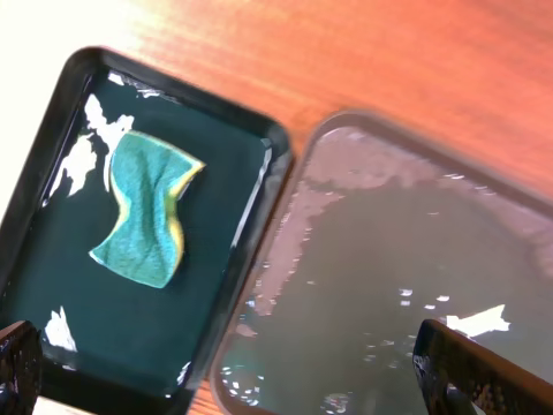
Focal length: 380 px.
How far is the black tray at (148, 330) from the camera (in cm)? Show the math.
Physical size ~ 20.3 cm
Edges: (11, 197), (240, 289)
Apparent size = sqrt((240 - 11)**2 + (289 - 197)**2) = 247 px
Depth = focal length * physical size / apparent size = 380 * 20.3 / 247 = 31.2 cm
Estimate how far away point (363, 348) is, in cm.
34.9
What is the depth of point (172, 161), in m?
0.298
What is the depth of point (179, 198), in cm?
32.9
